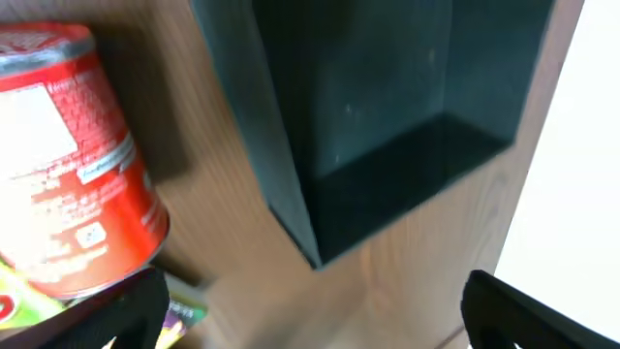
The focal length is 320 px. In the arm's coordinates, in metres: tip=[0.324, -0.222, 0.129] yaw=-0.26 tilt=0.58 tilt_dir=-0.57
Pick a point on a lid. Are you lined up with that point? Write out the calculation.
Lid: at (40, 45)
Spot straight below the gripper: (191, 116)
Gap right in the image ~ -0.049 m
Gap up in the image ~ 0.056 m
Image right, in the arm's axes = (cos(yaw), sin(yaw)) = (cos(-0.26), sin(-0.26)) = (0.966, -0.257)
Image up, in the arm's axes = (-sin(yaw), cos(yaw)) = (0.257, 0.966)
Move = gap right * image right + gap up * image up = -0.049 * (0.966, -0.257) + 0.056 * (0.257, 0.966) = (-0.033, 0.067) m
Goal = tip + move = (0.324, -0.222) + (-0.033, 0.067) = (0.291, -0.155) m
Length of the move = sqrt((-0.033)**2 + 0.067**2) = 0.075 m
Lined up (within 0.02 m)? 0.075 >= 0.02, so no
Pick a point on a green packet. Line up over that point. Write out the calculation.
Green packet: at (26, 306)
Spot straight below the gripper: (191, 116)
Gap right in the image ~ -0.119 m
Gap up in the image ~ -0.094 m
Image right, in the arm's axes = (cos(yaw), sin(yaw)) = (cos(-0.26), sin(-0.26)) = (0.966, -0.257)
Image up, in the arm's axes = (-sin(yaw), cos(yaw)) = (0.257, 0.966)
Move = gap right * image right + gap up * image up = -0.119 * (0.966, -0.257) + (-0.094) * (0.257, 0.966) = (-0.139, -0.060) m
Goal = tip + move = (0.324, -0.222) + (-0.139, -0.060) = (0.185, -0.282) m
Length of the move = sqrt((-0.139)**2 + (-0.060)**2) = 0.151 m
Already lined up (within 0.02 m)? 0.151 >= 0.02, so no
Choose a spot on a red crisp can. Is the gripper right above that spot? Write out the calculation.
Red crisp can: at (84, 222)
Spot straight below the gripper: (191, 116)
Gap right in the image ~ -0.060 m
Gap up in the image ~ -0.009 m
Image right, in the arm's axes = (cos(yaw), sin(yaw)) = (cos(-0.26), sin(-0.26)) = (0.966, -0.257)
Image up, in the arm's axes = (-sin(yaw), cos(yaw)) = (0.257, 0.966)
Move = gap right * image right + gap up * image up = -0.060 * (0.966, -0.257) + (-0.009) * (0.257, 0.966) = (-0.060, 0.007) m
Goal = tip + move = (0.324, -0.222) + (-0.060, 0.007) = (0.264, -0.215) m
Length of the move = sqrt((-0.060)**2 + 0.007**2) = 0.060 m
Lined up (within 0.02 m)? 0.060 >= 0.02, so no
